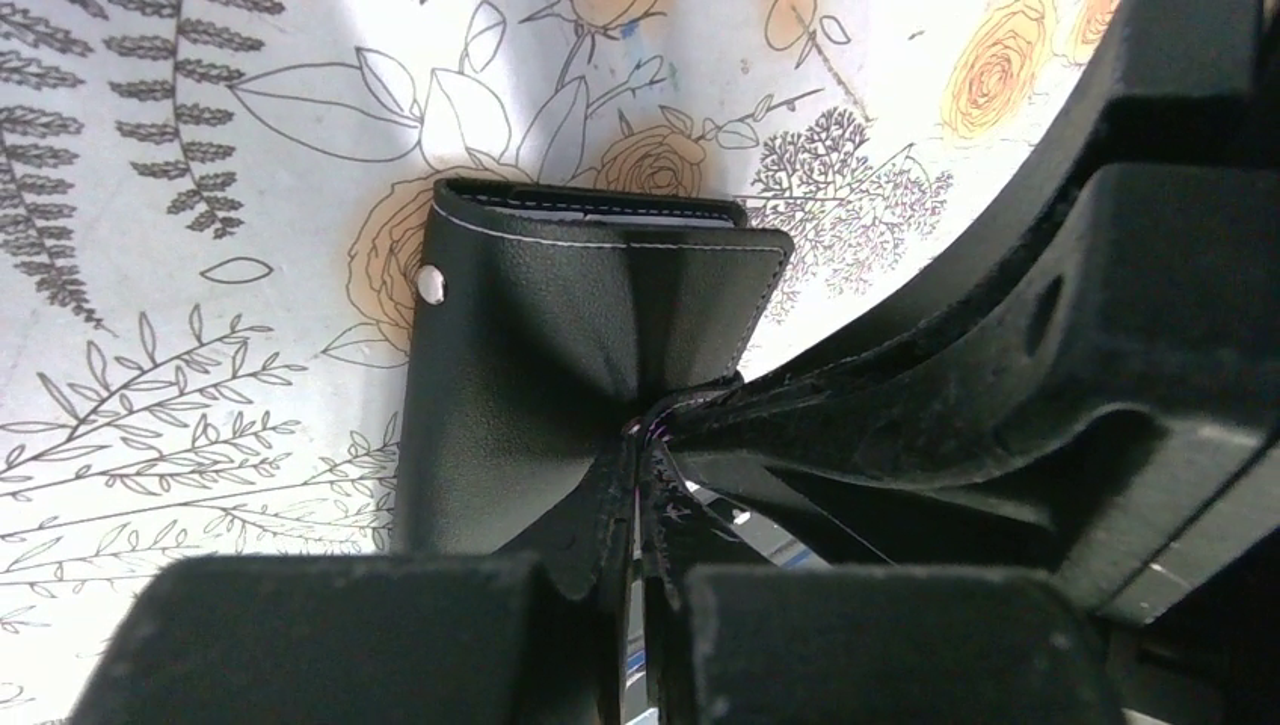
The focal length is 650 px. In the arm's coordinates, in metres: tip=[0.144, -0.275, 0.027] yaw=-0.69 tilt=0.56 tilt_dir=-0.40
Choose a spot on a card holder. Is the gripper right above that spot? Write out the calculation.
Card holder: at (593, 317)
Spot straight below the gripper: (592, 398)
Gap right in the picture ≈ -0.006 m
Gap up in the picture ≈ 0.038 m
Picture right, in the arm's axes = (cos(yaw), sin(yaw)) = (cos(-0.69), sin(-0.69)) = (0.771, -0.637)
Picture up, in the arm's axes = (-sin(yaw), cos(yaw)) = (0.637, 0.771)
Move = gap right × picture right + gap up × picture up = -0.006 × (0.771, -0.637) + 0.038 × (0.637, 0.771) = (0.020, 0.033) m
Target = tip + move = (0.144, -0.275) + (0.020, 0.033) = (0.164, -0.242) m
Distance to move = √(0.020² + 0.033²) = 0.039 m
Lined up (within 0.02 m)? 0.039 ≥ 0.02, so no
